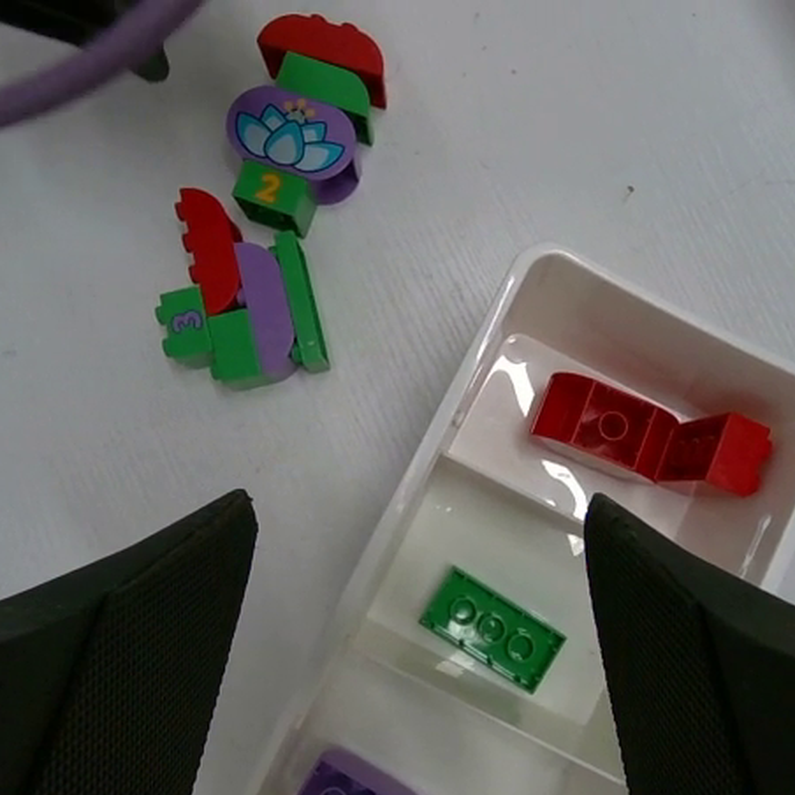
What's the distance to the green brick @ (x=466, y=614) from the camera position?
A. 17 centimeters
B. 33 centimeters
B

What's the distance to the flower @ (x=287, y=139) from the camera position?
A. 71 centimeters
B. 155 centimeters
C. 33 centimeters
C

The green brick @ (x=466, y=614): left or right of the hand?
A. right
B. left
A

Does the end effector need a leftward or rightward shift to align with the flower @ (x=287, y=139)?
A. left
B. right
A

